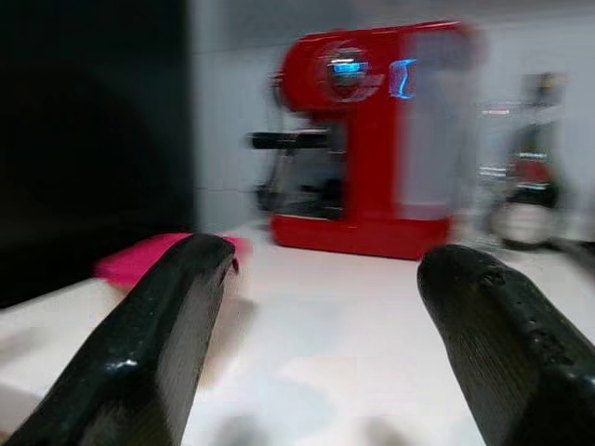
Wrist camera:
How much distance separates the camera from the spot at pixel 338,401?
Its depth is about 202 mm.
How much distance separates the camera from the pink lid located at 140,260?
Its depth is about 216 mm.
How much distance separates the camera from the spot at pixel 216,19?
Its depth is about 817 mm.
How much distance separates the camera from the spot at pixel 529,347?
Its depth is about 60 mm.
